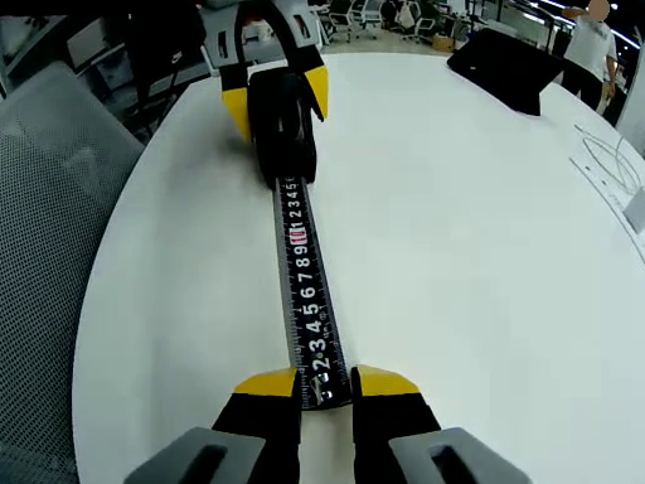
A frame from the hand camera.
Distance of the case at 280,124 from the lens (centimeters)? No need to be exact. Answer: 17 cm
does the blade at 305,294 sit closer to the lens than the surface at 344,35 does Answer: Yes
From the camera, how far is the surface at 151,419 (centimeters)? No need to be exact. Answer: 11 cm
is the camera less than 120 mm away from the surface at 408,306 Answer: No
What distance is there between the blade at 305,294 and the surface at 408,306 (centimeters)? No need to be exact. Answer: 6 cm
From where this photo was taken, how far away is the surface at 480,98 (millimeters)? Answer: 338 mm
